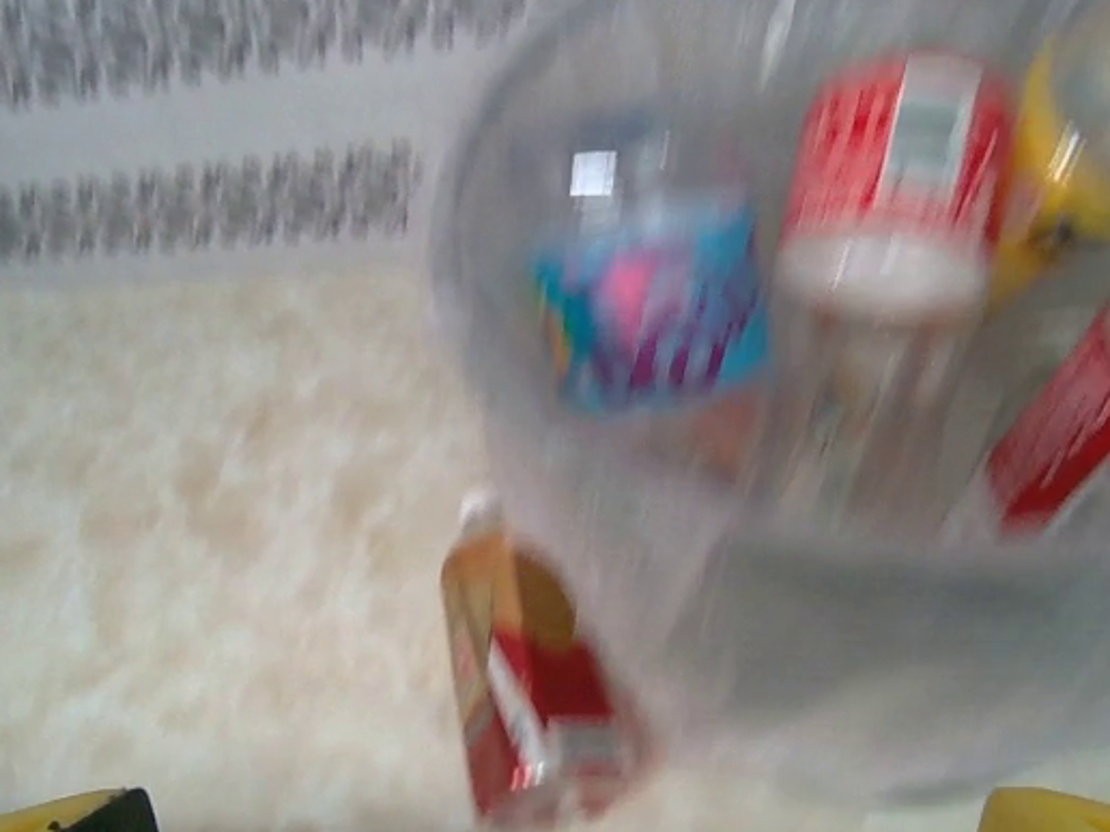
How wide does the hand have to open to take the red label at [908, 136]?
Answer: 5.6 cm
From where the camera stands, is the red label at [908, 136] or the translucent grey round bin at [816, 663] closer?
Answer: the translucent grey round bin
